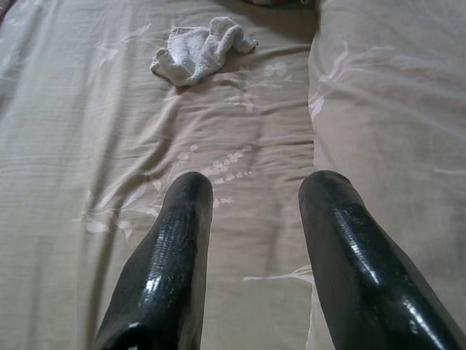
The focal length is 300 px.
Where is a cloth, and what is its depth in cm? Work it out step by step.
Position in the image: (200, 50)
Edge pixels: (155, 74), (237, 24)
Size in the image = √((237 − 155)² + (74 − 24)²) = 96 px
True size ≈ 18.0 cm
Depth = focal length × true size ÷ size in the image = 300 × 18.0 ÷ 96 = 56.2 cm
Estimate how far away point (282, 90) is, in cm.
50.7
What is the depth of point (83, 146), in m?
0.467
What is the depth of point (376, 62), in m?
0.361
